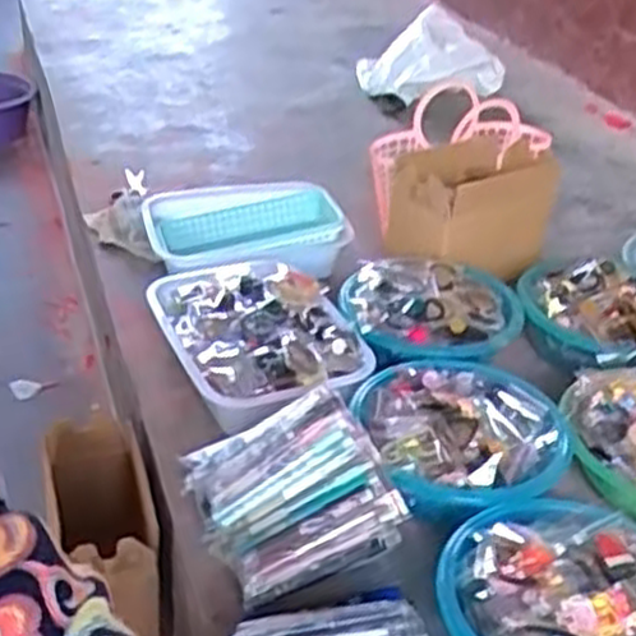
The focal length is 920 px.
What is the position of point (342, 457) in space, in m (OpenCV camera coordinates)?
(0.023, 0.129, 0.851)

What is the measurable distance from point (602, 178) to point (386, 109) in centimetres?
46.8

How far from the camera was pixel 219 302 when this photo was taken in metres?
1.13

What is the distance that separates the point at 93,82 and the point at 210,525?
1.38m

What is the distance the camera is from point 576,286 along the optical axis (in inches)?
46.83

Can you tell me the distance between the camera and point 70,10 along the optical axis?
7.613 feet

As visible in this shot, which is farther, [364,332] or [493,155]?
[493,155]

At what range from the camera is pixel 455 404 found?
3.161ft

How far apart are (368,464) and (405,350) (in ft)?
0.86

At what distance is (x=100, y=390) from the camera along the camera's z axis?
56.21 inches

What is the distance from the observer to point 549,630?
74.7 cm

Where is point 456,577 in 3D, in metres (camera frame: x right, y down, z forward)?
(0.120, 0.226, 0.805)

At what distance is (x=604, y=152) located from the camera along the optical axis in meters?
1.79

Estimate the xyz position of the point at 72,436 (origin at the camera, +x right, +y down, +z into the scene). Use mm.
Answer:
(-291, 140, 1074)

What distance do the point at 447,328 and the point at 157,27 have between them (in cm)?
138.9

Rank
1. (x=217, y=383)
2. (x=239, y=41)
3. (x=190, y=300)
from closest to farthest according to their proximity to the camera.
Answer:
1. (x=217, y=383)
2. (x=190, y=300)
3. (x=239, y=41)

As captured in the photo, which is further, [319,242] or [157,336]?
[319,242]

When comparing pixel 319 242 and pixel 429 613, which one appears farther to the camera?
pixel 319 242

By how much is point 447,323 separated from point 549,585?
0.39 meters

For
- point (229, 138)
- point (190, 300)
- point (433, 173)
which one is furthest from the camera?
point (229, 138)

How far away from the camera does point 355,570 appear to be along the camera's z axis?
87.5cm

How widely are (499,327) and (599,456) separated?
0.684ft

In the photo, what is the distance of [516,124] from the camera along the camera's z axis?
1.38 meters
